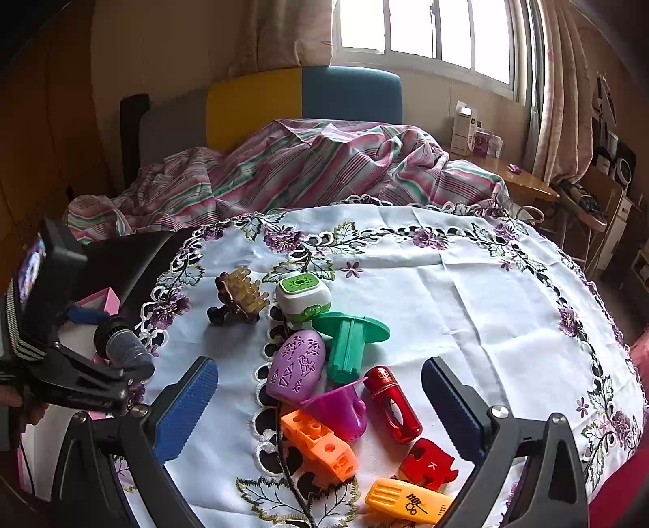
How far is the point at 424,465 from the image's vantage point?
14.0cm

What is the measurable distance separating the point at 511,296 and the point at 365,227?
0.26 metres

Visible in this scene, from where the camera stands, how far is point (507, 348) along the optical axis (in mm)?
224

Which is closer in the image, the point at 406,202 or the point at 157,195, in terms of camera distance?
the point at 406,202

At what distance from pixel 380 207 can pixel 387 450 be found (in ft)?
1.32

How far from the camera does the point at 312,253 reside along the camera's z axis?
1.179 ft

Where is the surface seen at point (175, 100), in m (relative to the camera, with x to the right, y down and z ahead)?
(-0.604, -0.772, 0.709)

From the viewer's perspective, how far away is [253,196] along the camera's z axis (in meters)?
0.60

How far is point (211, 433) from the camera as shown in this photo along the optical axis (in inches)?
6.87

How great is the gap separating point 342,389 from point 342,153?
1.588 feet

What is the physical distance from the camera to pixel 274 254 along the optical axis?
360 millimetres

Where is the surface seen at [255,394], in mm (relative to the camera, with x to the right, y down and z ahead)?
(-58, 101, 206)

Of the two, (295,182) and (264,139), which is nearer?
(295,182)

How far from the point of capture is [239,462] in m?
0.16

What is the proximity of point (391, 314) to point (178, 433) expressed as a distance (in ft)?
0.82

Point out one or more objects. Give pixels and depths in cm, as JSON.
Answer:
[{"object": "striped blanket", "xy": [304, 167], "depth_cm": 55.0}, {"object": "white-and-green box", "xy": [302, 297], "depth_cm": 23.9}, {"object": "red tube", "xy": [392, 404], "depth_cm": 18.2}, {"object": "green spool", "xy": [349, 345], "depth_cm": 21.1}, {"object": "orange block", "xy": [321, 443], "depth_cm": 14.5}, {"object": "brown comb", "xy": [239, 297], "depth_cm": 24.0}]

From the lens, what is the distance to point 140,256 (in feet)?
1.27
